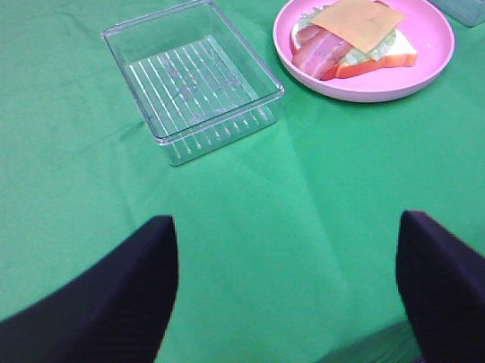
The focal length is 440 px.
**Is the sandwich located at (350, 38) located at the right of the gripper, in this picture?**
yes

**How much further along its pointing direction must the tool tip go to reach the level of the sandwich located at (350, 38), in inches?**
around 16.1 in

